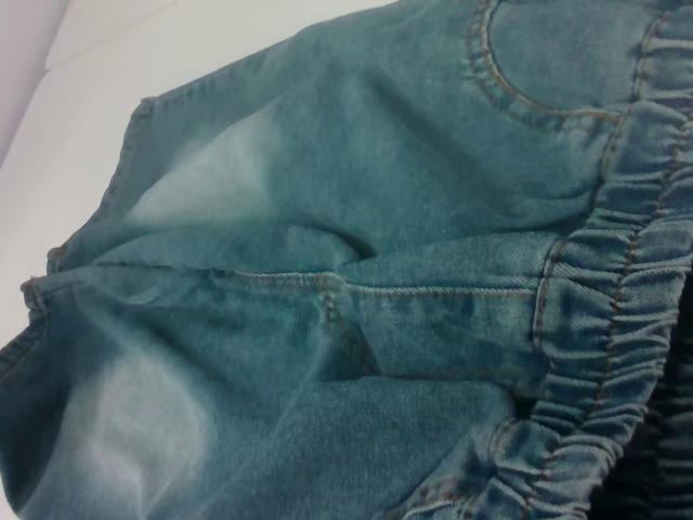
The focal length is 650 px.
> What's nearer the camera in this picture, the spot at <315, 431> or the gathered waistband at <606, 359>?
Between the spot at <315, 431> and the gathered waistband at <606, 359>, the lens is nearest to the gathered waistband at <606, 359>.
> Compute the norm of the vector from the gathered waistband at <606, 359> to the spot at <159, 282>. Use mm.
The gathered waistband at <606, 359> and the spot at <159, 282> sit about 288 mm from each other.
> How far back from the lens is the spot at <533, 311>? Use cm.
The camera sees the spot at <533, 311> at a depth of 23.5 cm.
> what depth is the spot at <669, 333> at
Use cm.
The spot at <669, 333> has a depth from the camera of 20.9 cm.
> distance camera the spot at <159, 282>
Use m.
The range from the camera to the spot at <159, 282> is 0.417 m.
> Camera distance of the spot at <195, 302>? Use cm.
Seen from the camera, the spot at <195, 302> lies at a depth of 39.4 cm.
